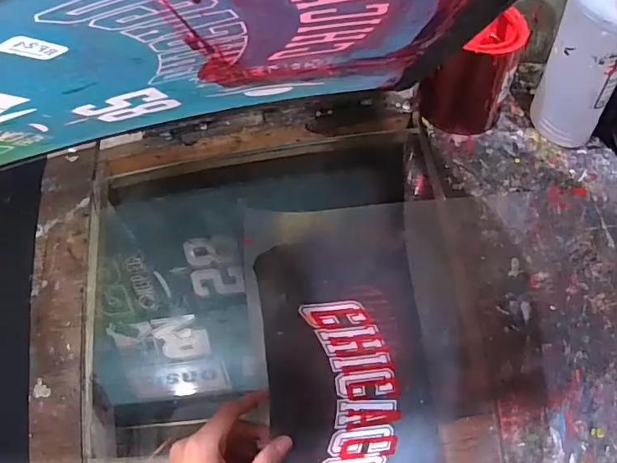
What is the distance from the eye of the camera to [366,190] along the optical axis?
2.108ft

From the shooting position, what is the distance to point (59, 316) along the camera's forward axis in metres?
0.49

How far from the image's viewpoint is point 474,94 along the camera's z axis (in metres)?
0.53

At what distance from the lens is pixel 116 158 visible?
0.61 m

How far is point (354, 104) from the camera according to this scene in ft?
1.96

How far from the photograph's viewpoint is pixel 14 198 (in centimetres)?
57.1

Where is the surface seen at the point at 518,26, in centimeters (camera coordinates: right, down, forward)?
(22.3, -22.4, 47.7)

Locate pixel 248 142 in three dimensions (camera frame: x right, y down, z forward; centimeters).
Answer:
(-7.2, -11.1, 61.7)

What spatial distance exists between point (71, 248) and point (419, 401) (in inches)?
15.94

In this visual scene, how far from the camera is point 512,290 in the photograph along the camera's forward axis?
0.48 meters

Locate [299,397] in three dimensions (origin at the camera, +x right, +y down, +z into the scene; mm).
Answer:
(-6, 145, 426)

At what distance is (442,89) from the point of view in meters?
0.54

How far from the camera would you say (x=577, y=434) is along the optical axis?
0.41m
